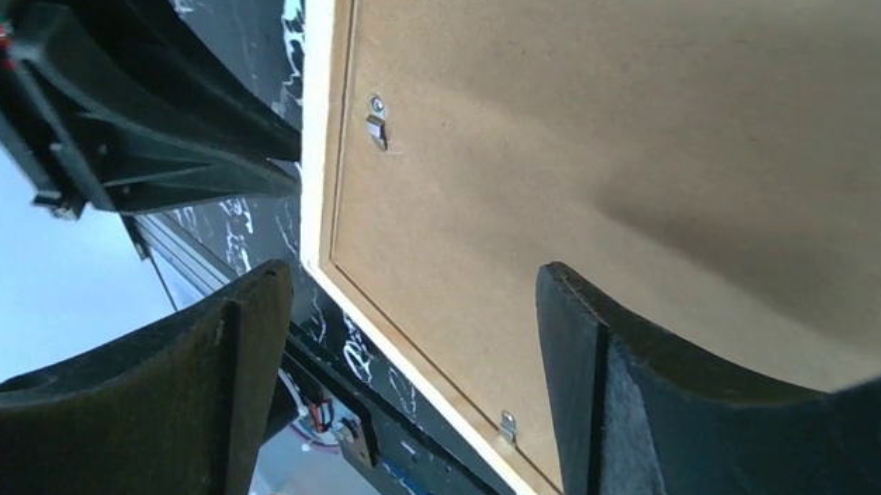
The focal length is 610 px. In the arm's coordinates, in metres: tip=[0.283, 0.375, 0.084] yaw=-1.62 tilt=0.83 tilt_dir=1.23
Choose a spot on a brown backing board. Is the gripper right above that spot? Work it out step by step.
Brown backing board: at (692, 55)
Spot straight below the gripper: (553, 179)
Error right in the image ≈ 0.031 m
Error up in the image ≈ 0.050 m
Image right, in the arm's axes = (cos(yaw), sin(yaw)) = (cos(-1.62), sin(-1.62)) = (-0.049, -0.999)
Image up, in the arm's axes = (-sin(yaw), cos(yaw)) = (0.999, -0.049)
Move = error right × image right + error up × image up = 0.031 × (-0.049, -0.999) + 0.050 × (0.999, -0.049) = (0.048, -0.033) m
Goal = tip + move = (0.283, 0.375) + (0.048, -0.033) = (0.331, 0.342) m
Distance to move = √(0.048² + (-0.033)²) = 0.058 m
Lined up (within 0.02 m)? 0.058 ≥ 0.02, so no
